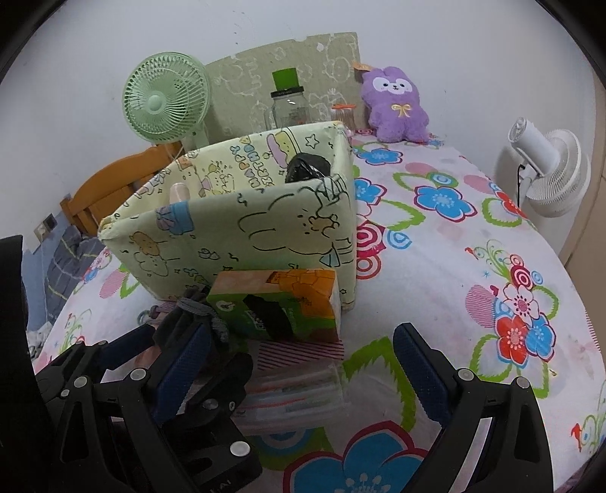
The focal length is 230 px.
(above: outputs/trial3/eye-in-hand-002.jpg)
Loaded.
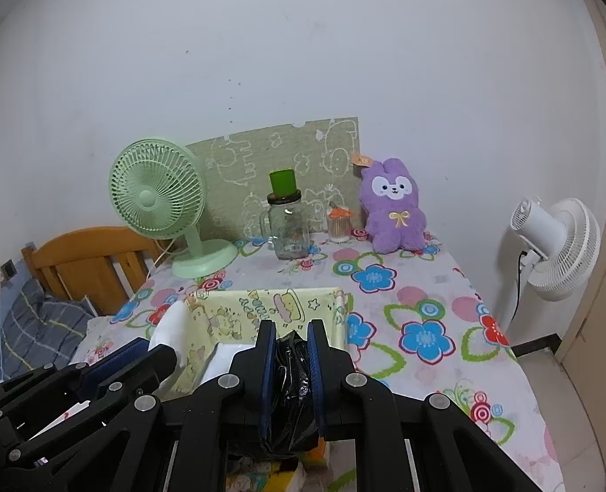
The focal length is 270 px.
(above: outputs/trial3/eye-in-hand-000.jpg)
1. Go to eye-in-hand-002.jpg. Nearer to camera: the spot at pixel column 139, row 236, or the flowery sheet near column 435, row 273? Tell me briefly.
Closer: the spot at pixel column 139, row 236
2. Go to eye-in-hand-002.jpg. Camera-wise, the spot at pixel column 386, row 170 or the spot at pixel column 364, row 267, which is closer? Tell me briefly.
The spot at pixel column 364, row 267, it seems.
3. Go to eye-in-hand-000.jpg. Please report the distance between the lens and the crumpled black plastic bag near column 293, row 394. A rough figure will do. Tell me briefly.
Somewhere near 10 cm.
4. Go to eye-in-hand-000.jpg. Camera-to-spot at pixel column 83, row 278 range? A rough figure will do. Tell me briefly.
About 82 cm.
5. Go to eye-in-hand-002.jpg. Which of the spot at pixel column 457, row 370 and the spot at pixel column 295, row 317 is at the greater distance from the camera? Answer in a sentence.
The spot at pixel column 295, row 317 lies farther out.
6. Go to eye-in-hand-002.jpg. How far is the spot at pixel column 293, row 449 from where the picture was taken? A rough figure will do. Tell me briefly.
Looks like 10 cm.
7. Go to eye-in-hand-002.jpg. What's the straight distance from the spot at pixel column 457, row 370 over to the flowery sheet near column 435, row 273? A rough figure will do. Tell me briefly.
Somewhere around 12 cm.
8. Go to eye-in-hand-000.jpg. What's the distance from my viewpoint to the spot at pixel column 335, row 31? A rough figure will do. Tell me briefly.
About 49 cm.
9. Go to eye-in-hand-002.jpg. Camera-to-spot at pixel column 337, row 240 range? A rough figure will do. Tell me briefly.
Maybe 12 cm.
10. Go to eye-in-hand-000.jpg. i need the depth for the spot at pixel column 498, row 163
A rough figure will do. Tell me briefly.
Roughly 58 cm from the viewpoint.
